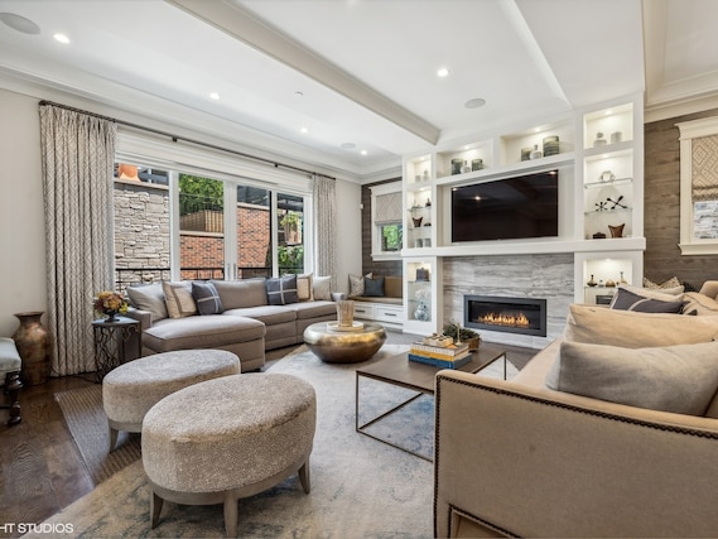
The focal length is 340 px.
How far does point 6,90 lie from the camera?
121 inches

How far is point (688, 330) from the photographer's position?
1.02 metres

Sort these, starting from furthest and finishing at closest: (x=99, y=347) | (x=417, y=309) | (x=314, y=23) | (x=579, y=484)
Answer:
1. (x=417, y=309)
2. (x=99, y=347)
3. (x=314, y=23)
4. (x=579, y=484)

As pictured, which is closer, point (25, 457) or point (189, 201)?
point (25, 457)

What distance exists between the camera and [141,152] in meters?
3.89

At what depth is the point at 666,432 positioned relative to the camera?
70 cm

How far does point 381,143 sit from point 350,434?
3713mm

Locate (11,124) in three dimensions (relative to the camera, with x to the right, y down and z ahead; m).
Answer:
(-3.04, -1.28, 3.12)

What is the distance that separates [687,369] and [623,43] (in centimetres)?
279

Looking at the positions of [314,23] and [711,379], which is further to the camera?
[314,23]

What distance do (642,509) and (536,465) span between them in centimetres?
21

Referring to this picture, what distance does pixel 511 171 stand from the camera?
4.08 meters

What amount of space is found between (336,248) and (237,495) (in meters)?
4.84

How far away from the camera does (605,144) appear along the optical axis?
3.48 metres

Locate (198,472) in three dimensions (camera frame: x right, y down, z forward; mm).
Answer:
(-577, 735, 1254)

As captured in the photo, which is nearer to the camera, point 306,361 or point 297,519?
point 297,519

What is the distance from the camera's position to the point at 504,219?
4.23 meters

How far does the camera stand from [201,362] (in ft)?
7.03

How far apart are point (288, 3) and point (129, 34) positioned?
112 centimetres

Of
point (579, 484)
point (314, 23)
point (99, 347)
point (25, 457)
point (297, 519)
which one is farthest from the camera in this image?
point (99, 347)

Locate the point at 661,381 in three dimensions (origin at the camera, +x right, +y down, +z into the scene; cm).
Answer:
(73, 27, 78)

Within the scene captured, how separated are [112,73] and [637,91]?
194 inches
